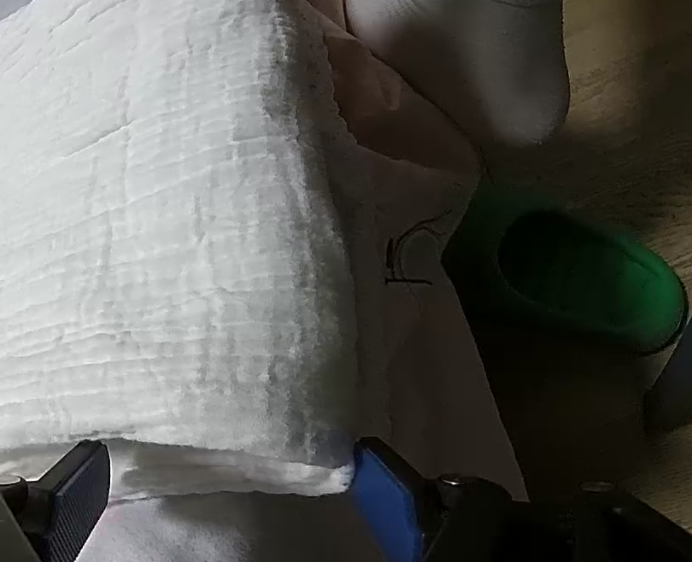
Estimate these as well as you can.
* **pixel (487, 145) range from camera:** 395 mm
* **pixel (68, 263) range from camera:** 181 mm
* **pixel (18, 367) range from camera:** 165 mm
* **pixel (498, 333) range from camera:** 607 mm
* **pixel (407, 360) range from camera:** 297 mm
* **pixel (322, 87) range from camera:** 225 mm
